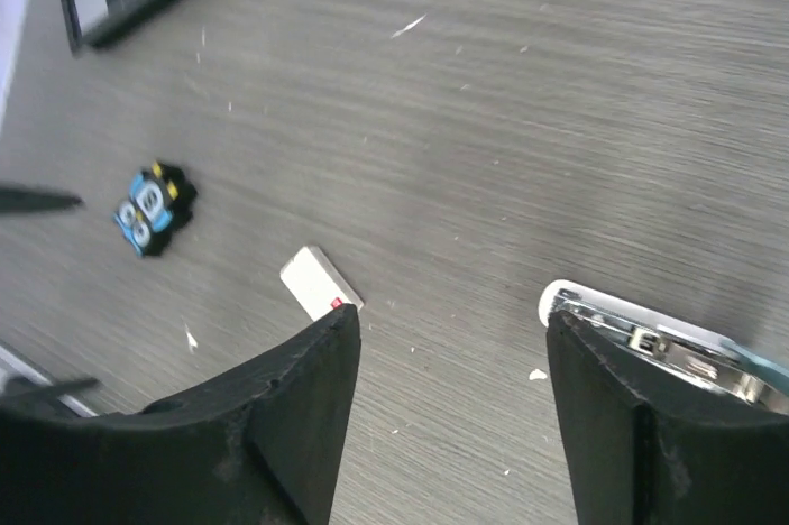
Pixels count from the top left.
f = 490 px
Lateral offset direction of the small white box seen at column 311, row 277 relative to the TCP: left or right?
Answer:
Left.
